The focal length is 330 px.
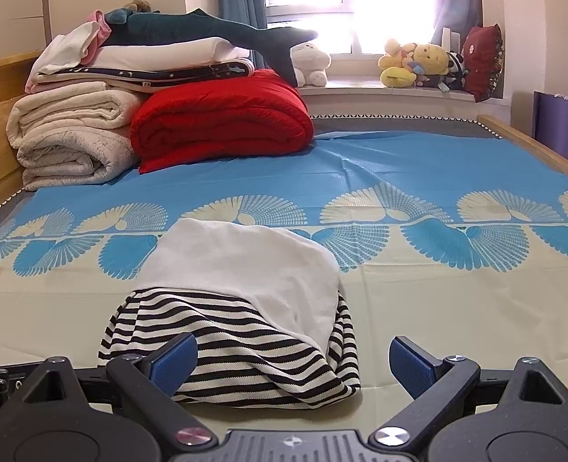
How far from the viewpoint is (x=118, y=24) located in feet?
3.264

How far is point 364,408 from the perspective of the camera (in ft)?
1.008

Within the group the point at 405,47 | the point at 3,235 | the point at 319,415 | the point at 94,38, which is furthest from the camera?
the point at 405,47

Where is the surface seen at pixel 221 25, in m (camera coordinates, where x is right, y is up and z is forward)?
(-0.222, 0.739, 1.033)

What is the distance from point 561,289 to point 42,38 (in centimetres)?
227.2

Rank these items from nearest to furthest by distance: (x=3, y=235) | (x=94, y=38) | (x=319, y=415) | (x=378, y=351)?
(x=319, y=415)
(x=378, y=351)
(x=3, y=235)
(x=94, y=38)

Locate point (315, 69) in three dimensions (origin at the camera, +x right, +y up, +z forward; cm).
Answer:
(14.3, 74.7, 142.8)

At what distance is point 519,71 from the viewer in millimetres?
1218

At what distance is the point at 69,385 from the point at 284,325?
12.49 inches

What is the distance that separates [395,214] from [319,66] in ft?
3.459

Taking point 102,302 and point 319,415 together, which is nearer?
point 319,415

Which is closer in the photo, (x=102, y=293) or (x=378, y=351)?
(x=378, y=351)

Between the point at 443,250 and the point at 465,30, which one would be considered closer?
the point at 443,250

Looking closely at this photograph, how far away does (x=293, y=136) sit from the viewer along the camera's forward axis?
1011mm

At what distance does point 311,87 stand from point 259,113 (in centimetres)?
57.8

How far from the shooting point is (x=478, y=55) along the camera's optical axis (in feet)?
4.118

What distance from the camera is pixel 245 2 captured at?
1689 millimetres

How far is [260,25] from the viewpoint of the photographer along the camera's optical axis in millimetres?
1807

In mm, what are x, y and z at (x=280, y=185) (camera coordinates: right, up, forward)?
(-8, 114, 841)

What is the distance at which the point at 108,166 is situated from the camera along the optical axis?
1.000 metres

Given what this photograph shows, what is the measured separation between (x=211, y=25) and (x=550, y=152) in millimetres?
1271

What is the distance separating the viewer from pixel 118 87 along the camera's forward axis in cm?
101.4

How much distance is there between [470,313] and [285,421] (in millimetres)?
287
